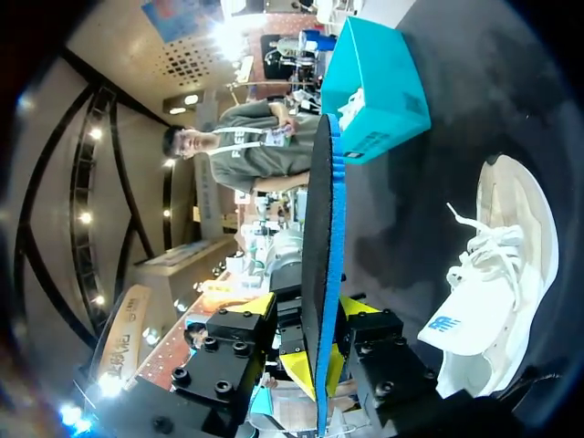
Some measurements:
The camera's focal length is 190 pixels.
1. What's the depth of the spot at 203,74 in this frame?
Around 404 cm
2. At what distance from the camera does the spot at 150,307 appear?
Around 322 cm
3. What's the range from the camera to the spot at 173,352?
Around 227 cm
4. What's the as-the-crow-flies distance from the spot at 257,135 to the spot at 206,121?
Around 587 cm
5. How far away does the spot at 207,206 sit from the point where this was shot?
Around 641 cm
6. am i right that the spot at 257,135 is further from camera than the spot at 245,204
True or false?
False
